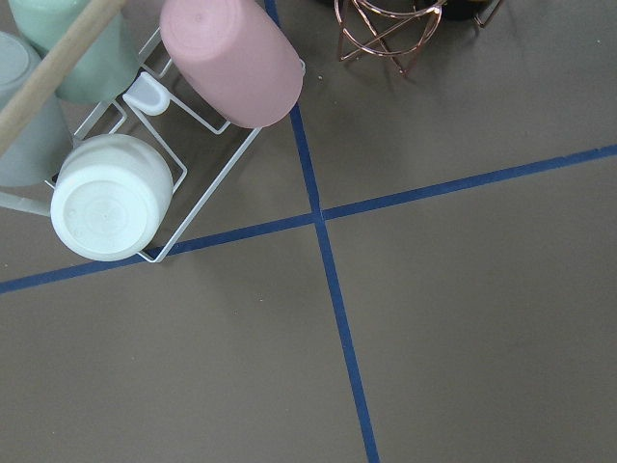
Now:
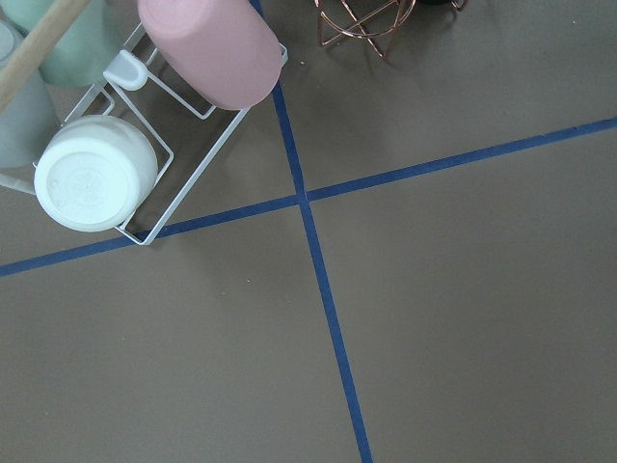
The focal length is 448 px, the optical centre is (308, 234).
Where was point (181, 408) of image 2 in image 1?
[191, 429]
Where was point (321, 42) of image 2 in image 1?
[340, 57]
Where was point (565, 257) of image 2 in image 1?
[584, 281]
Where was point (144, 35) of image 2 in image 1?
[158, 46]
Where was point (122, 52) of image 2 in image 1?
[144, 74]
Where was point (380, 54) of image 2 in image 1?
[400, 70]
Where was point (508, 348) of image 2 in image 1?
[524, 373]
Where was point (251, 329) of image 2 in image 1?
[263, 350]
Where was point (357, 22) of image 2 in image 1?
[377, 37]
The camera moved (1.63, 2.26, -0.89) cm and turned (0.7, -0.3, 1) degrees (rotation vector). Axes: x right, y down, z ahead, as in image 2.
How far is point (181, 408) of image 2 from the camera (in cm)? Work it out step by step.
Match in image 1: (191, 429)
Lens distortion: small
With the camera's turn undone = (191, 429) rotated by (-0.7, 0.3, -1) degrees = (196, 437)
Disparity in y = 437 - 408 = 29 px
Pixels from centre = 437 - 234 = 203 px
Depth = (focal length · move down - pixels from centre · move ahead) / disparity = (448 · 2.26 - 203 · (-0.89)) / 29 = (1012.48 - (-180.67)) / 29 = 1193.15 / 29 = 41.1 cm
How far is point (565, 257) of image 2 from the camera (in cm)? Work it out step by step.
Match in image 1: (584, 281)
Lens distortion: small
With the camera's turn undone = (584, 281) rotated by (-0.7, 0.3, -1) degrees = (588, 282)
Disparity in y = 282 - 257 = 25 px
Pixels from centre = 282 - 234 = 48 px
Depth = (focal length · move down - pixels from centre · move ahead) / disparity = (448 · 2.26 - 48 · (-0.89)) / 25 = (1012.48 - (-42.72)) / 25 = 1055.2 / 25 = 42.2 cm
